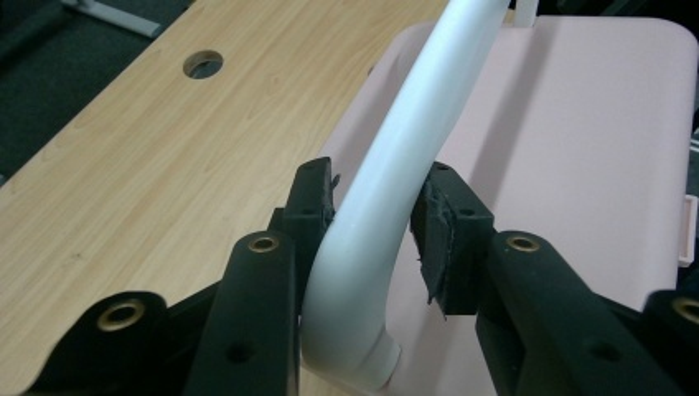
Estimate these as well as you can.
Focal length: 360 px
nearer the camera? the surface at (94, 169) or the surface at (373, 35) the surface at (94, 169)
How much distance lies between the surface at (46, 264) and the surface at (569, 104), point to point? ~44.2cm
For this image, is the surface at (46, 264) less than 60cm away from the camera? (yes/no) yes
distance camera the surface at (30, 248) ~33.2cm
20cm: is the surface at (225, 101) farther than that from the camera? (yes/no) yes
which one is more distant the surface at (15, 185) or the surface at (569, 104) the surface at (15, 185)
